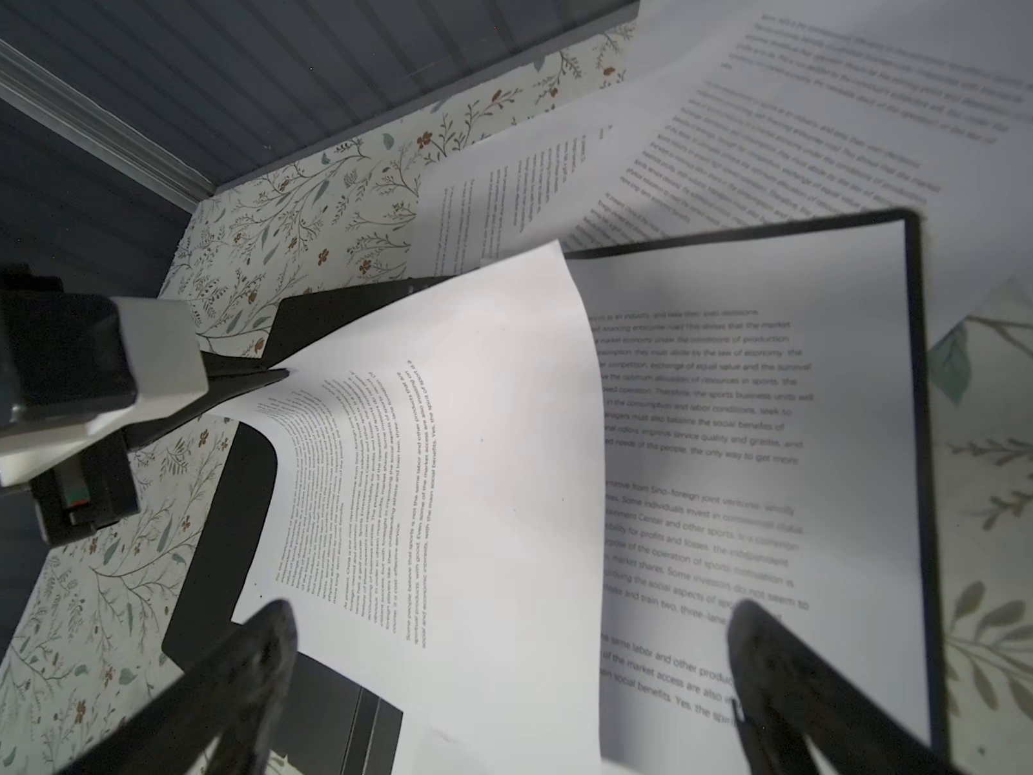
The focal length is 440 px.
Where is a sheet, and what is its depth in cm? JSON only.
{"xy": [430, 550], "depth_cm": 25.4}
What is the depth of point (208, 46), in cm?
47.4
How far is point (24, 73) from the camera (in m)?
0.546
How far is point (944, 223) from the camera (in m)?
0.181
